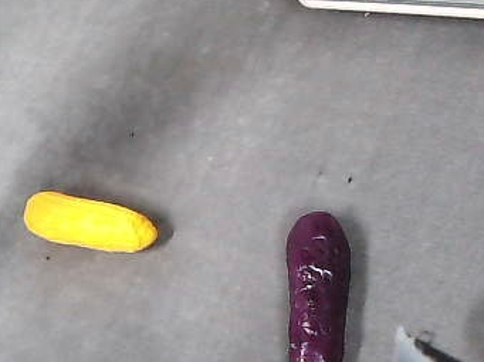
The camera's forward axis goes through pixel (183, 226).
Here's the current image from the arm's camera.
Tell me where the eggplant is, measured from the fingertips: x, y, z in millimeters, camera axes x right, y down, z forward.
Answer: [93, -6, 304]
